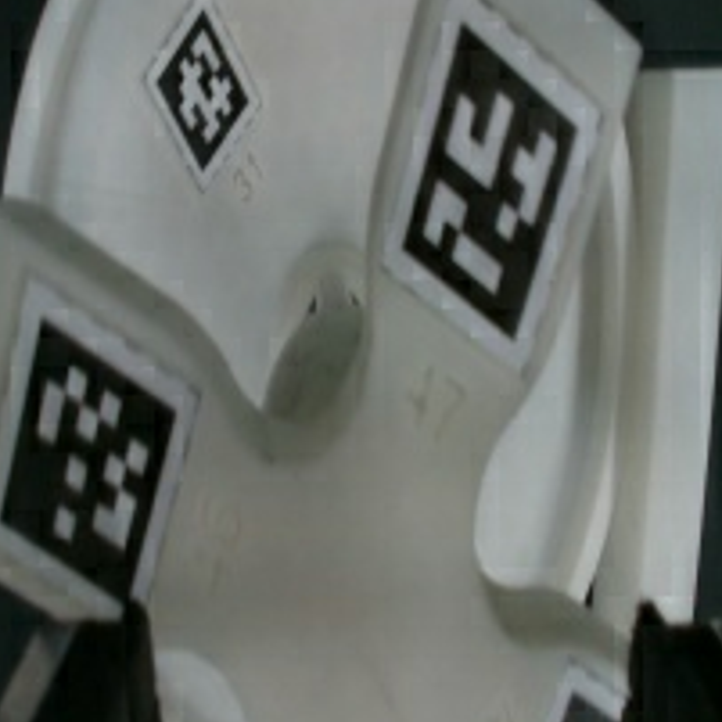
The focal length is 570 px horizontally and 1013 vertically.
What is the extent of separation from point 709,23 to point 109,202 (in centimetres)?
20.7

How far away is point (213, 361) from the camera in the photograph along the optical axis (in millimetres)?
84

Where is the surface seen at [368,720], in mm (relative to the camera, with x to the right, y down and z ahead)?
(1, 33, 93)

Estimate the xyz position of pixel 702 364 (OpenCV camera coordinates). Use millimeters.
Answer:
(110, 1, 183)

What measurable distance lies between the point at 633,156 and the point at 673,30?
3.7 centimetres

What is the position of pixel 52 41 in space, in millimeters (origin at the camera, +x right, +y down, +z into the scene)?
(-90, -52, 165)

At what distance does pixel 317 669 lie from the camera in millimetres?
91

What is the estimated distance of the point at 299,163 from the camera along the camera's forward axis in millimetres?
188

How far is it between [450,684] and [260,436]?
39 mm

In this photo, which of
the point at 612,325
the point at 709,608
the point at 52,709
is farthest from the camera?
the point at 709,608

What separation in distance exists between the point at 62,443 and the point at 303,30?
12.4cm

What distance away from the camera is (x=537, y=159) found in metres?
0.08

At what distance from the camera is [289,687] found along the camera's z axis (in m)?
0.09

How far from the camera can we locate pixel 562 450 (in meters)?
0.21

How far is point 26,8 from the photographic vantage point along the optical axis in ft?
0.58

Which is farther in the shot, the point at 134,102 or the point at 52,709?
the point at 134,102

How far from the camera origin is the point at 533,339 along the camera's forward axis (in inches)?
3.33

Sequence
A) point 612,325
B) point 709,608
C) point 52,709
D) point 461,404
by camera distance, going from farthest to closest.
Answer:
point 709,608
point 612,325
point 461,404
point 52,709

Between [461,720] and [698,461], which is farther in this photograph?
[698,461]

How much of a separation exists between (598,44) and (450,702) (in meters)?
0.06

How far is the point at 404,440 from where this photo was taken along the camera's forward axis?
0.09 meters

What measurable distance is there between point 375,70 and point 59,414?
129 millimetres

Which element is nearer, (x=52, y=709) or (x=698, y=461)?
(x=52, y=709)
